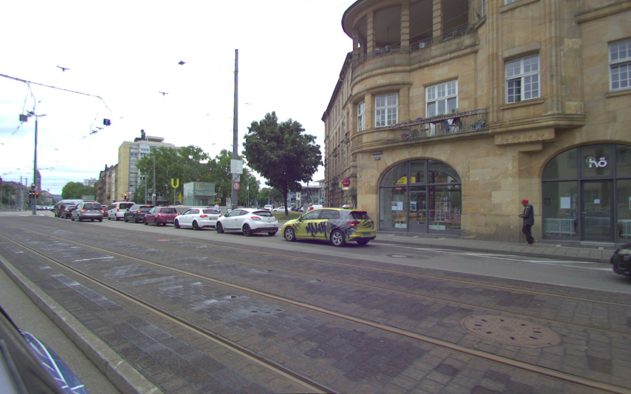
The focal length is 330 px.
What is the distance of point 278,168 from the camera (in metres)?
32.8

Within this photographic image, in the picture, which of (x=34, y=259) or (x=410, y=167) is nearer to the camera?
(x=34, y=259)

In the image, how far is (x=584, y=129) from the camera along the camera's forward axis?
12.2 metres

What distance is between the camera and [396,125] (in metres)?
16.4

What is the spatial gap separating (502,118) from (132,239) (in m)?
16.3

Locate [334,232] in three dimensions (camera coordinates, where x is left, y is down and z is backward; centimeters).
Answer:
(-90, 132, -1226)

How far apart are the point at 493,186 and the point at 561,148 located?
105 inches

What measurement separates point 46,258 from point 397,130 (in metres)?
14.9

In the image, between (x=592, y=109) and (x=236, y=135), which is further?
(x=236, y=135)

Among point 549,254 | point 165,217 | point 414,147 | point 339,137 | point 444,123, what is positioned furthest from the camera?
point 339,137

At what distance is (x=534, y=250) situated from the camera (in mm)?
11285

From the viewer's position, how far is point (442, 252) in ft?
36.0

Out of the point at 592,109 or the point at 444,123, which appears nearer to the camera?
the point at 592,109

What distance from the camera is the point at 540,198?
13.1 m

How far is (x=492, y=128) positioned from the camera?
1356 centimetres

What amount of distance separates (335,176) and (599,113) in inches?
1270

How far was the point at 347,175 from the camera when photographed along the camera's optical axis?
1299 inches

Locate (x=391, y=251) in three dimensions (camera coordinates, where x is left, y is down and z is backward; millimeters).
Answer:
(-2734, 1826, -11073)

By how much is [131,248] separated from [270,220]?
7.00 metres

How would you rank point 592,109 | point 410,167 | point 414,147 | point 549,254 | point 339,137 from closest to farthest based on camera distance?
point 549,254 → point 592,109 → point 414,147 → point 410,167 → point 339,137

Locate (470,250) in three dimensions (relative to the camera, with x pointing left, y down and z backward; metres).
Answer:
(-5.81, 1.92, -11.94)

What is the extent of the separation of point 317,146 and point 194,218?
2535 cm

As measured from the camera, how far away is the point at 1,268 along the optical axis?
7.42 metres
